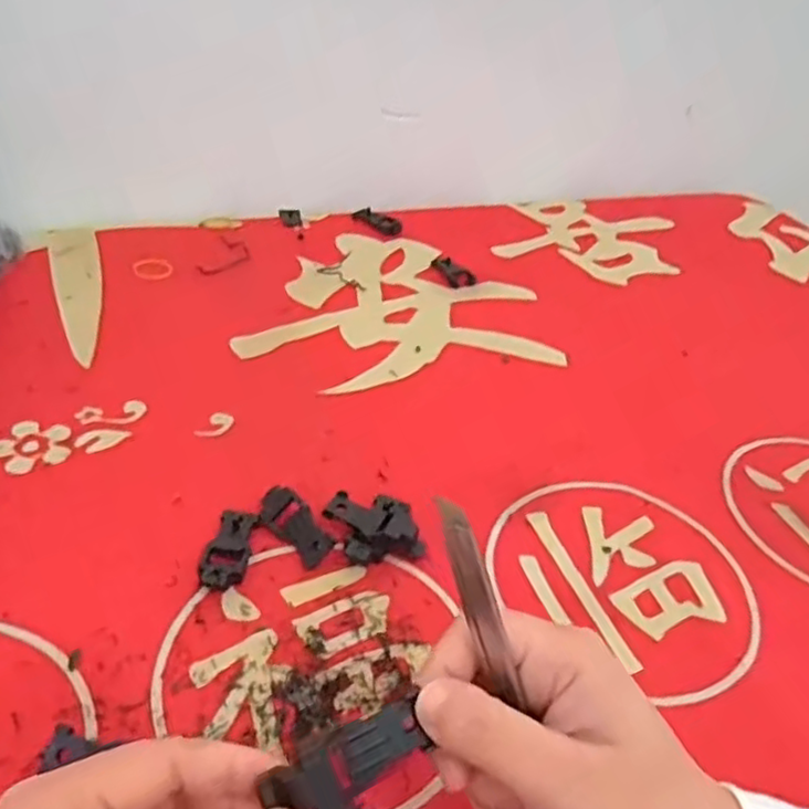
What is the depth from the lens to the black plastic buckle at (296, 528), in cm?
37.9
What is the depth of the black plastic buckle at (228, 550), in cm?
36.2
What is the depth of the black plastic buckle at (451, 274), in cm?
63.2
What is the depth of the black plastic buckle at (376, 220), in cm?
68.8
